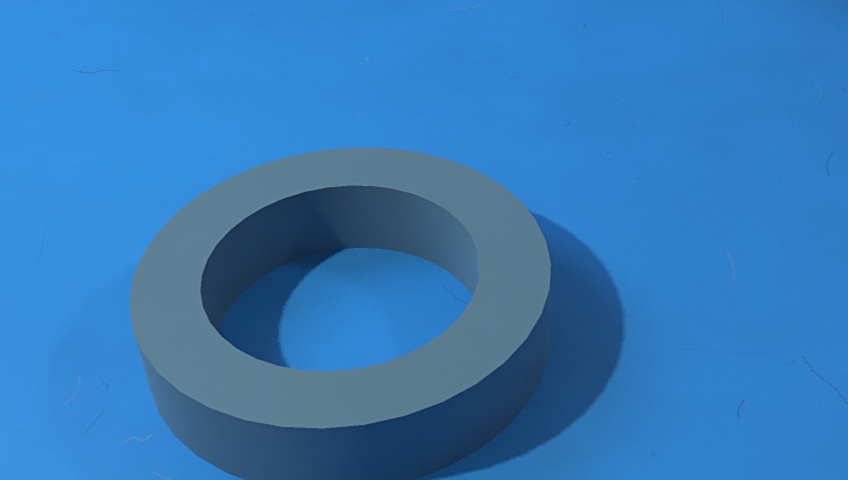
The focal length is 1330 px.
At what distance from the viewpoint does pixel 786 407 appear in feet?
1.130

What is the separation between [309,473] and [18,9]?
287 millimetres

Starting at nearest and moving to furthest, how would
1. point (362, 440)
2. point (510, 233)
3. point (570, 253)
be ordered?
point (362, 440)
point (510, 233)
point (570, 253)

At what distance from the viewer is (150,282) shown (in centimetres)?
36.1

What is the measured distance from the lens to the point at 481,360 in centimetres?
33.1

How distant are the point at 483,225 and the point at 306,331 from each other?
2.32 inches

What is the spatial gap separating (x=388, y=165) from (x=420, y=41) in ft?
0.367

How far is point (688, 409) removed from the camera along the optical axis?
0.346m

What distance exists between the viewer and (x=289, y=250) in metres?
0.399

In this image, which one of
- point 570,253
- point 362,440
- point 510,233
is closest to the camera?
point 362,440

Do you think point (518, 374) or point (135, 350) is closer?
point (518, 374)

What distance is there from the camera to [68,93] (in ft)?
1.582

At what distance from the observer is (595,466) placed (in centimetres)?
33.3

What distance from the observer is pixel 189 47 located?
19.75 inches

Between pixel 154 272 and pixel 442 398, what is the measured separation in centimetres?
9.4

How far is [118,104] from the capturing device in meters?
0.474

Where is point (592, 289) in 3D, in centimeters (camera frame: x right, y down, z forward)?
(4.9, 1.4, 38.4)

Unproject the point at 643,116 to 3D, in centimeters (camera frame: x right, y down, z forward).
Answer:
(7.4, -4.2, 44.9)

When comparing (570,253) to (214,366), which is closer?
(214,366)

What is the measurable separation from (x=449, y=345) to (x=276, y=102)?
16.4 cm

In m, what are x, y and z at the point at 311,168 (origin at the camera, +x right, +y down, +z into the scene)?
(-0.034, -0.021, 0.397)

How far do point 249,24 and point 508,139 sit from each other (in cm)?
12.8

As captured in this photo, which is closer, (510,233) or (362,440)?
(362,440)
